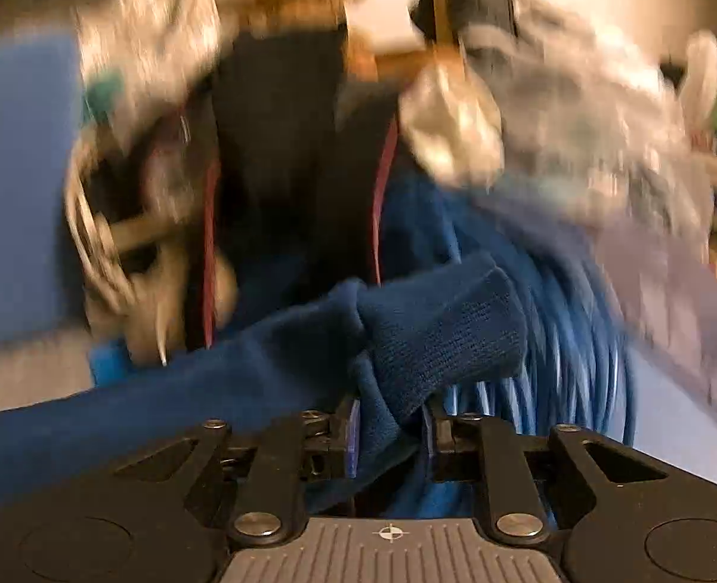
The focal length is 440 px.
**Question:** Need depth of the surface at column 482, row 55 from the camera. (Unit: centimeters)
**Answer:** 61.1 centimeters

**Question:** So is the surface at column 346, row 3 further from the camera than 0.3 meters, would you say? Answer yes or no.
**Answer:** Yes

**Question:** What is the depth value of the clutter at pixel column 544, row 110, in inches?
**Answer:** 21.7 inches

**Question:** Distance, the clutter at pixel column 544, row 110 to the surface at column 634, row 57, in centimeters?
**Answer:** 24.1 centimeters

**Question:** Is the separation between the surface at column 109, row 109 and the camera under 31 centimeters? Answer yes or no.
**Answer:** No

